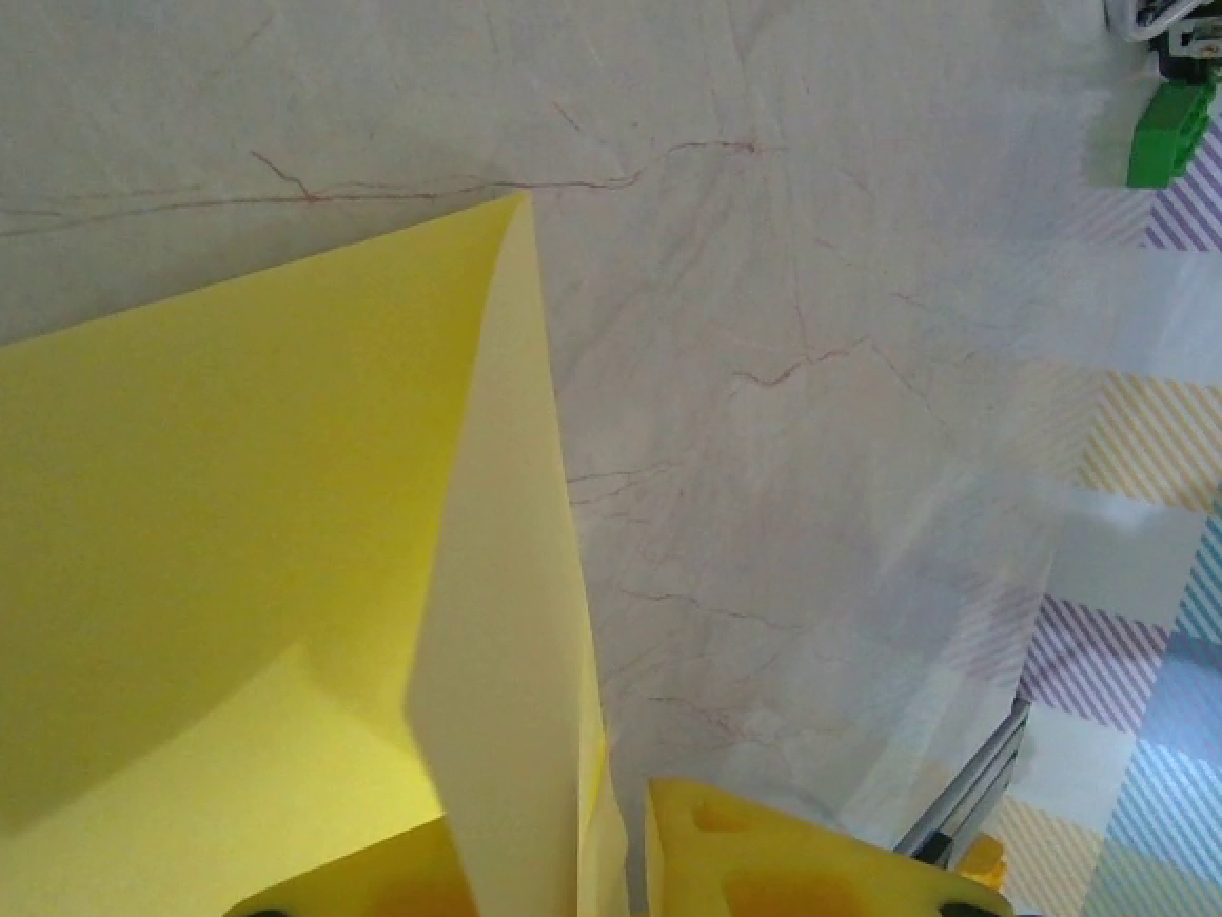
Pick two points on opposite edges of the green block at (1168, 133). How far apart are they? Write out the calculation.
Real size ≈ 3.2 cm
Endpoints: (1138, 119), (1195, 147)
Size in pixels = √((1195 - 1138)² + (147 - 119)²) = 64 px
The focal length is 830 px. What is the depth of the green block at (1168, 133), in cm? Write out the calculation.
Depth = focal length × real size / size in pixels = 830 × 3.2 / 64 = 41.5 cm
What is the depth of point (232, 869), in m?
0.110
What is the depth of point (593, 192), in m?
0.130
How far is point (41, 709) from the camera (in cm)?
8.6
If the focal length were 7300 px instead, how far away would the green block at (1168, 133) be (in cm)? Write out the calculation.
Depth = focal length × real size / size in pixels = 7300 × 3.2 / 64 = 365.0 cm
